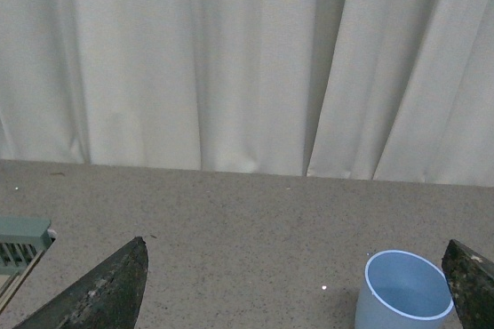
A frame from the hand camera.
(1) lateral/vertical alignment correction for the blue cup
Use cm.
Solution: right: 14.6 cm and down: 23.0 cm
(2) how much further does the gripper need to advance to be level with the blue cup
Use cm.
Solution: 18.5 cm
